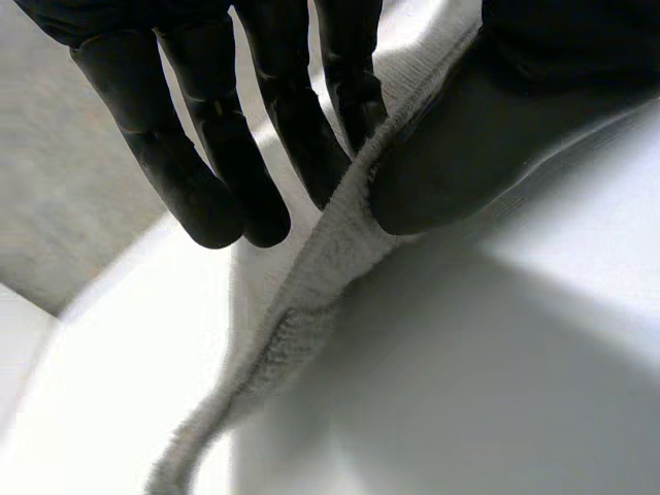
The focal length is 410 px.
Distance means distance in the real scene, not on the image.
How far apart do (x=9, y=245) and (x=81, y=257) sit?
0.293ft

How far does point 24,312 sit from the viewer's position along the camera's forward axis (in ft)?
1.822

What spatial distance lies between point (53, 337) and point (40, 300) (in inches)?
3.56

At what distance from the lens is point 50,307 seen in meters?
0.607

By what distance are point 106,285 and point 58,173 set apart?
17.0 cm

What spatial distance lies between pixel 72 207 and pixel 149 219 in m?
0.103

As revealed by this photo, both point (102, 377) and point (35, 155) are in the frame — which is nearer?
point (102, 377)

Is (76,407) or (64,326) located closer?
(76,407)

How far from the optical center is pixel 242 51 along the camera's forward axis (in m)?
0.605

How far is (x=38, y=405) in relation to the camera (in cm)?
42.2

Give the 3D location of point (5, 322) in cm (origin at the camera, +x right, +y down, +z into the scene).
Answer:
(-41.8, 9.2, 51.6)

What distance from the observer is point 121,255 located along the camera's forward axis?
0.624m

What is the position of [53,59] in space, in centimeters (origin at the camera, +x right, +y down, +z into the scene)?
(-36.1, -24.9, 52.2)

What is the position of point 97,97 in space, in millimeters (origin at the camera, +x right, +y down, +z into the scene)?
(-322, -212, 553)

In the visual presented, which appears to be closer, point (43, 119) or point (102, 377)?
point (102, 377)

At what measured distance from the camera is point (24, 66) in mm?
513

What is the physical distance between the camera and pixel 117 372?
0.377 m

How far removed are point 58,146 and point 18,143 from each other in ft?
0.149

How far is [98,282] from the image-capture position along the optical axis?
60.0 centimetres

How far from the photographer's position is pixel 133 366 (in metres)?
0.369

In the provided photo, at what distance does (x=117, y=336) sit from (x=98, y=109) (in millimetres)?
329
